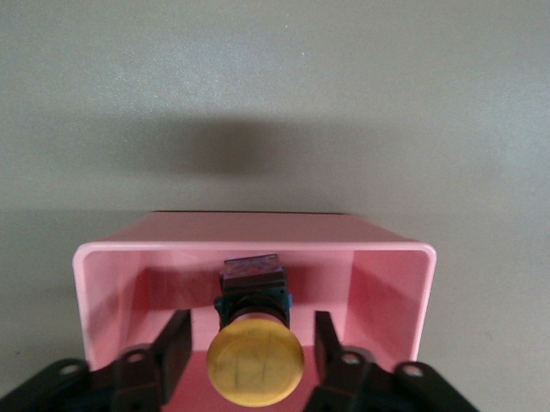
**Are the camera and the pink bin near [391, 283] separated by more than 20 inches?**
No.

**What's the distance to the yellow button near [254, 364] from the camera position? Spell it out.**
Five inches.

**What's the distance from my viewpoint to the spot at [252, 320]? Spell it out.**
Five inches.

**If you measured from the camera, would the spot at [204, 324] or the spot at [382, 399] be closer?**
The spot at [382, 399].

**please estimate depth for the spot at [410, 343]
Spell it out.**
Six inches.

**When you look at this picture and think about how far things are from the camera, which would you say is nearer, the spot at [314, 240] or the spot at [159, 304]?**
The spot at [314, 240].

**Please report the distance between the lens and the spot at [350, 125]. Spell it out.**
Eight inches.

